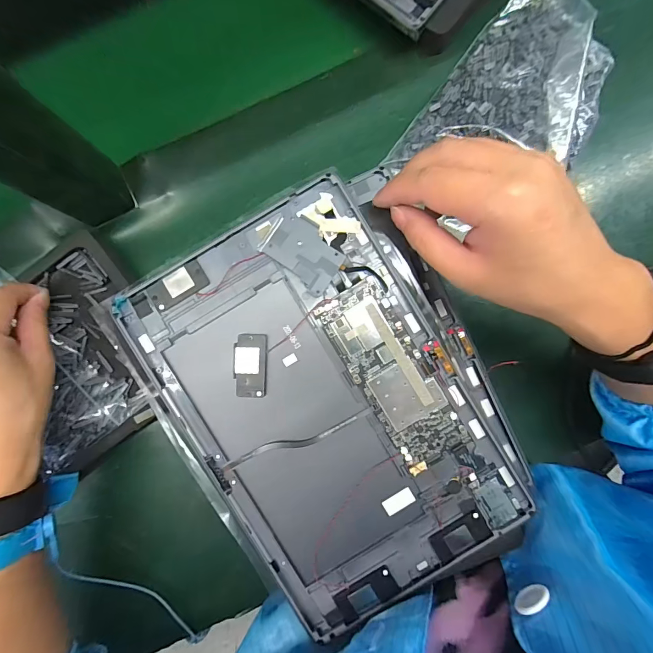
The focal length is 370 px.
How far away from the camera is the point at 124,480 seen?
33.1cm

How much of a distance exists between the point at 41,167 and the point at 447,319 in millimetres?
281

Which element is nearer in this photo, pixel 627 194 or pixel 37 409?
pixel 37 409

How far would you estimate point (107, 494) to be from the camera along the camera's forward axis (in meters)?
0.327

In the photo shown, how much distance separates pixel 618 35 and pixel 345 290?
352mm

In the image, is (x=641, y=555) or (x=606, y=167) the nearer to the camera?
(x=641, y=555)

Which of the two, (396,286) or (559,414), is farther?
(559,414)

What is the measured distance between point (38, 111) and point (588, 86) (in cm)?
41.7

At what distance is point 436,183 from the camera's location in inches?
7.17

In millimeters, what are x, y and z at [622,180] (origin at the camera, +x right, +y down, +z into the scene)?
(257, -126, 318)

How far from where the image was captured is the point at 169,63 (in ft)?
1.067

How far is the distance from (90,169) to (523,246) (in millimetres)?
282

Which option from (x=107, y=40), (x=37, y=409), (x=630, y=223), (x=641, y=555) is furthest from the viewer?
(x=630, y=223)

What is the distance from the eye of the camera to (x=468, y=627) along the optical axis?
20.6 centimetres

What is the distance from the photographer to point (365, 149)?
321 millimetres

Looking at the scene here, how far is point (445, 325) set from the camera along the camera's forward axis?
26.8 centimetres

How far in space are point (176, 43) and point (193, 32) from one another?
19 mm

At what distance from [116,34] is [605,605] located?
1.599 ft

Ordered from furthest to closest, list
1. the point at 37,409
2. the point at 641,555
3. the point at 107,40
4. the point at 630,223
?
the point at 630,223
the point at 107,40
the point at 37,409
the point at 641,555

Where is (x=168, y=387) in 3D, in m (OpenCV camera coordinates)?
(-0.101, 0.039, 0.235)

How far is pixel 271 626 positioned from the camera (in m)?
0.267

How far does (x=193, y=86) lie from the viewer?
341mm

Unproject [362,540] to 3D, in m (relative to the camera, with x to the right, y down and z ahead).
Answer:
(0.023, 0.140, 0.240)
